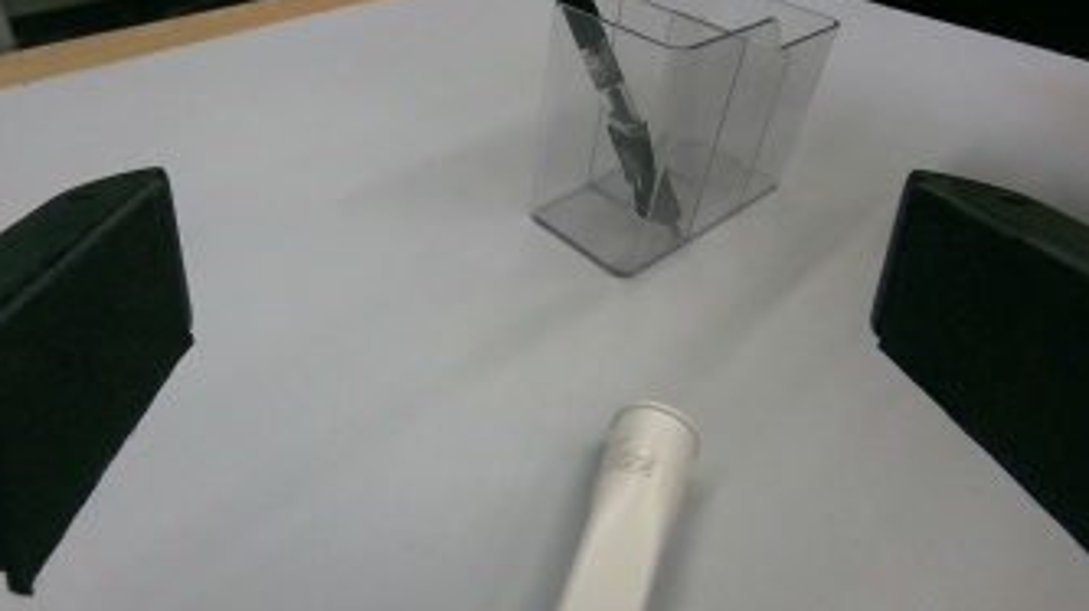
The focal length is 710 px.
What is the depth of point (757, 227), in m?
0.334
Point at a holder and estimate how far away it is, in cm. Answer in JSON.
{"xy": [701, 145], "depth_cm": 27.9}
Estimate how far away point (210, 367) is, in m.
0.247
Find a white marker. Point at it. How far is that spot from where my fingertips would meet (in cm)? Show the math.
Where the fingertips would meet: at (512, 194), depth ≈ 10.8 cm
White marker: at (626, 511), depth ≈ 18.6 cm
Forward = object depth - fingertip depth = 18.6 - 10.8 = 7.8 cm
Right of the fingertips ≈ 3.4 cm
Down from the fingertips ≈ 8.0 cm
Distance = sqrt(forward^2 + right^2 + down^2) = sqrt(7.8^2 + 3.4^2 + 8.0^2) = 11.7 cm
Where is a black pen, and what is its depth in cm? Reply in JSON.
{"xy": [603, 86], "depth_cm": 26.4}
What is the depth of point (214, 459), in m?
0.218
